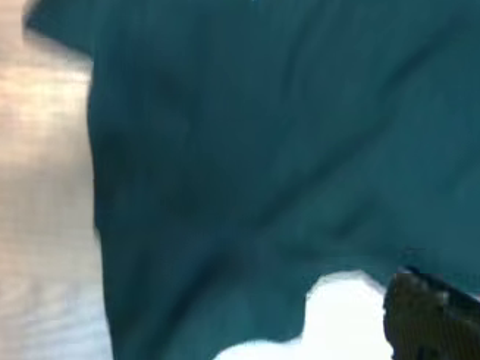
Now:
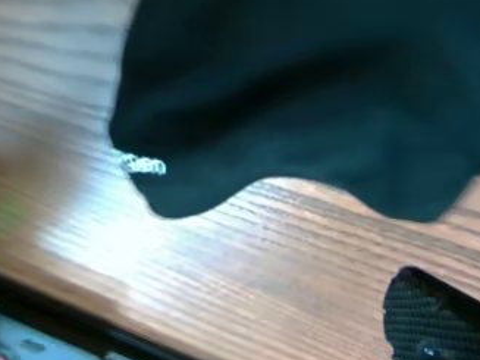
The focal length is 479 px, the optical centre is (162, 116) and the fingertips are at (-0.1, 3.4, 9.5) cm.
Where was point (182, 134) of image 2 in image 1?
[153, 345]
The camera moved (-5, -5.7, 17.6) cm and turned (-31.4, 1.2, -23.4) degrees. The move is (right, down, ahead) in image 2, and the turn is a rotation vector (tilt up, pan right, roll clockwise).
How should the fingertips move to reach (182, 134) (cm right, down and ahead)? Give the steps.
Match in image 1: (153, 345)
Lens distortion: small
Without the rotation = (153, 345) rotated by (31.4, -1.2, 23.4) degrees = (113, 52)
Parallax in y = 52 - 134 = -82 px
Pixels from centre = 52 - 116 = -64 px
Depth = (focal length × move down - pixels from centre × move ahead) / parallax = (479 × (-5.7) - (-64) × 17.6) / (-82) = (-2730.3 - (-1126.4)) / (-82) = -1603.9 / (-82) = 19.6 cm
Right of the camera = (x - centre x) × depth / focal length = (182 - 162) × 19.6 / 479 = 0.8 cm
Down from the camera = (y - centre y) × depth / focal length = (134 - 116) × 19.6 / 479 = 0.7 cm
From the fingertips = (right, down, depth) - fingertips = (0.8, 0.7, 19.6) - (-0.1, 3.4, 9.5) = (0.9, -2.7, 10.1) cm
Between the fingers? no
